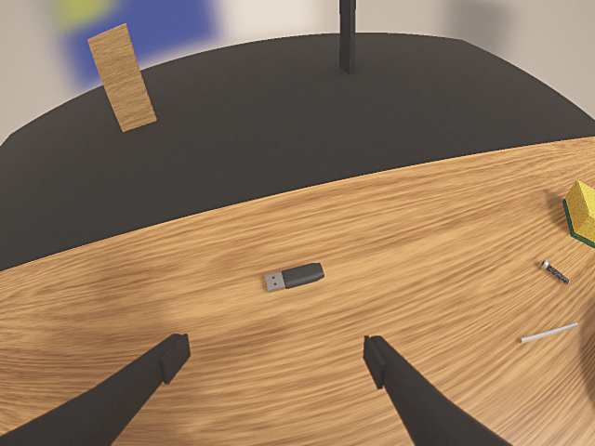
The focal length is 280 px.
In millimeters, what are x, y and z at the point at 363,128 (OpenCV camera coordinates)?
(414, -588, 1632)

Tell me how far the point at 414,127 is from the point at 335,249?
1730 mm

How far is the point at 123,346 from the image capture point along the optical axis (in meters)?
0.159

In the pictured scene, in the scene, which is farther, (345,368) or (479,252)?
(479,252)

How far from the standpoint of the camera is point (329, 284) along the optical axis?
0.187 metres

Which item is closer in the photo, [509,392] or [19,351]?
[509,392]

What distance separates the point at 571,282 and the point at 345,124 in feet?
5.421

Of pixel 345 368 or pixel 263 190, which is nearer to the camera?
pixel 345 368

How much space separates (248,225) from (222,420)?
0.149 meters

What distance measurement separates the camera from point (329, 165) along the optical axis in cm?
139.8

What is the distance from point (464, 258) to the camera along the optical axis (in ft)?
0.628

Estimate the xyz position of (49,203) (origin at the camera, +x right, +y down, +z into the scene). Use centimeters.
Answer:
(-174.8, -14.1, 141.0)

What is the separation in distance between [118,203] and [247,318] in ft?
4.972

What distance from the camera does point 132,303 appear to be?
182 mm

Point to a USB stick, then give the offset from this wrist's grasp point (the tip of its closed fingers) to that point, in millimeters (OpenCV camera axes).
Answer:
[294, 277], offset (7, -14, 80)

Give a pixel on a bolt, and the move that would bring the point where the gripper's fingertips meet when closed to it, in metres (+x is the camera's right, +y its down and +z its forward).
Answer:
[553,271], offset (0.230, -0.009, 0.062)

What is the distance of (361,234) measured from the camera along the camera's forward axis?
21.4 cm

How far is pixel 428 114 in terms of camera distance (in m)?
1.762

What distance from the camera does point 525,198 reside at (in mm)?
230
